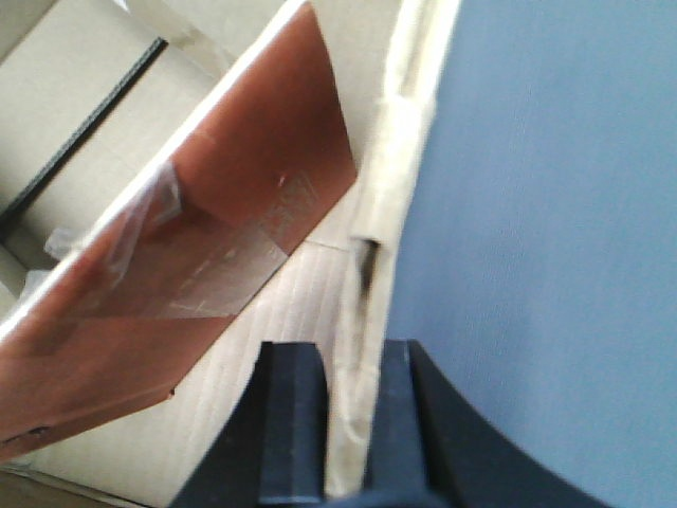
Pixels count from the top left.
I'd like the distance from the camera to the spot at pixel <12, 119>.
About 304 millimeters.
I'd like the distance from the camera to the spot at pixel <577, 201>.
About 478 millimeters.
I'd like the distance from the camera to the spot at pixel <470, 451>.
About 74 millimeters.
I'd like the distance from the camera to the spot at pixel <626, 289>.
About 435 millimeters.
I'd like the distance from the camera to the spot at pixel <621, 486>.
About 370 millimeters.
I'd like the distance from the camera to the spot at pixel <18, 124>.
About 303 millimeters.
